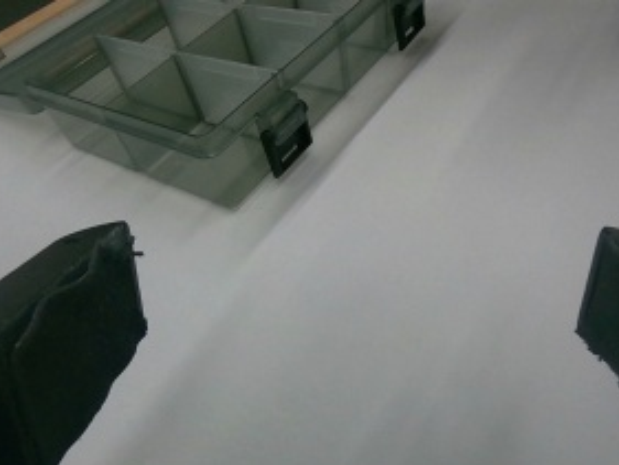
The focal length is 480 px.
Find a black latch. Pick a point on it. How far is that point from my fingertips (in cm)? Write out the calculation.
Where the fingertips would meet: pixel (347, 243), depth: about 10.8 cm
Black latch: pixel (285, 137), depth: about 20.7 cm
Forward = object depth - fingertip depth = 20.7 - 10.8 = 9.9 cm
Right of the fingertips: about -2.2 cm
Down from the fingertips: about -5.0 cm
Distance = sqrt(forward^2 + right^2 + down^2) = sqrt(9.9^2 + (-2.2)^2 + (-5.0)^2) = 11.3 cm
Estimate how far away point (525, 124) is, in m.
0.223
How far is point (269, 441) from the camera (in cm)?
14.9
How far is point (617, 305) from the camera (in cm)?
7.9
